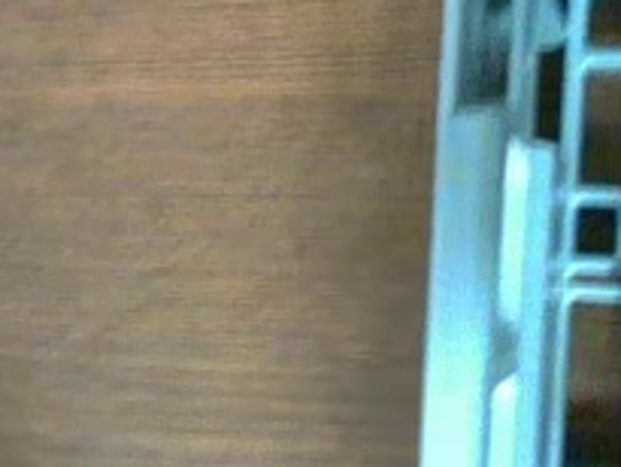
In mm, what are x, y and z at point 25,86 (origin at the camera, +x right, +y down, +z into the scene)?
(-81, -42, 299)

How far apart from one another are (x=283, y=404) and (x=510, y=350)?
0.11 metres

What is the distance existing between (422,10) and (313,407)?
10.9 cm

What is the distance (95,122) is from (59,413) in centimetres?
8.4

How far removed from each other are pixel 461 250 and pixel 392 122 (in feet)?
0.38

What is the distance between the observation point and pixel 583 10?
0.23 meters

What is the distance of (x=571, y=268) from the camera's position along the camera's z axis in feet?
0.75

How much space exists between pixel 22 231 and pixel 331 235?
9.4 cm

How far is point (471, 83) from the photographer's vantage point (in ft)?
0.51

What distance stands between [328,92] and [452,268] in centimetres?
12.6

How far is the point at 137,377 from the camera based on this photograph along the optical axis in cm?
28.3

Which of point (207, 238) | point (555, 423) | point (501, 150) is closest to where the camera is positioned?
point (501, 150)

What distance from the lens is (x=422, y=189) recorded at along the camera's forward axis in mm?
259

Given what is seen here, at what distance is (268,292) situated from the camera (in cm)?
27.2

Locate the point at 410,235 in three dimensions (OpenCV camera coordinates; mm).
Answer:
(27, 1, 259)

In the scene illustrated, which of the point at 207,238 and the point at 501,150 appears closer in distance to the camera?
the point at 501,150

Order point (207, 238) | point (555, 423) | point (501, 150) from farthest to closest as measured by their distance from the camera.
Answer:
point (207, 238) > point (555, 423) > point (501, 150)

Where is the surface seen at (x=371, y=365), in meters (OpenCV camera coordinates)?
(0.017, 0.035, 0.261)

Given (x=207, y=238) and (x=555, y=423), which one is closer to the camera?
(x=555, y=423)

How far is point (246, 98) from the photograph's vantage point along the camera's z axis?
0.28m

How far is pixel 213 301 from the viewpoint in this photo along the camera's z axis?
0.28 m

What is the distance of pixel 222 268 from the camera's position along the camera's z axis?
0.907ft

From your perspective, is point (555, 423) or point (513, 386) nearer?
point (513, 386)
